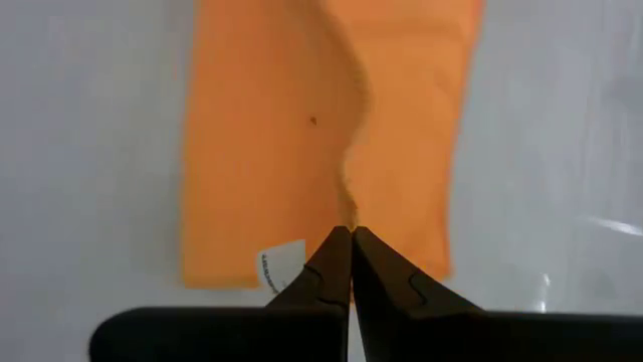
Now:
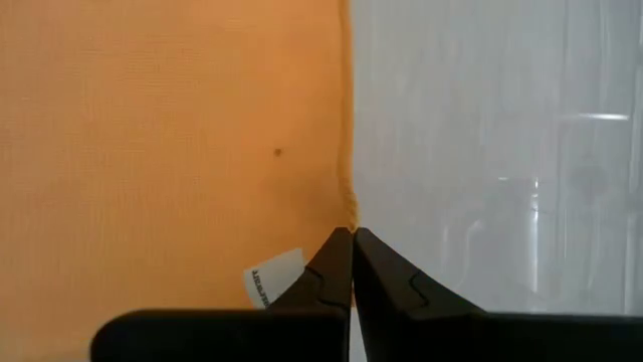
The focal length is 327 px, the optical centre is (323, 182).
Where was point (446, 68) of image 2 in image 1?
[531, 154]
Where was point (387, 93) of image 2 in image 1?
[490, 163]
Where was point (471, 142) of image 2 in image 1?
[543, 212]
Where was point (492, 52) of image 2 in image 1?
[564, 149]
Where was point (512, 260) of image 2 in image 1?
hidden
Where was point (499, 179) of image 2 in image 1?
[560, 246]
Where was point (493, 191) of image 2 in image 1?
[555, 255]
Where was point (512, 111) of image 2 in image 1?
[575, 195]
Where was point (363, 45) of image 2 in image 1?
[479, 127]
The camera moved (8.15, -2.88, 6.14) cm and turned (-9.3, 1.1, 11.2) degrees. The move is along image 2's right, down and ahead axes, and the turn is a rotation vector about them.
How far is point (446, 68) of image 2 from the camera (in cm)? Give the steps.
Match in image 1: (531, 154)
Lens distortion: small
Without the rotation = (531, 154) rotated by (9.3, -1.1, -11.2) degrees = (515, 59)
Parallax in x = 515 - 446 = 69 px
Pixels from centre = 515 - 323 = 192 px
Depth = (focal length * move right - pixels from centre * move ahead) / parallax = (327 * 8.15 - 192 * 6.14) / 69 = (2665.05 - 1178.88) / 69 = 1486.17 / 69 = 21.5 cm
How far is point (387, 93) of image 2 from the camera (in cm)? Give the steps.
Match in image 1: (490, 163)
Lens distortion: small
Without the rotation = (490, 163) rotated by (9.3, -1.1, -11.2) degrees = (475, 77)
Parallax in x = 475 - 387 = 88 px
Pixels from centre = 475 - 323 = 152 px
Depth = (focal length * move right - pixels from centre * move ahead) / parallax = (327 * 8.15 - 152 * 6.14) / 88 = (2665.05 - 933.28) / 88 = 1731.77 / 88 = 19.7 cm
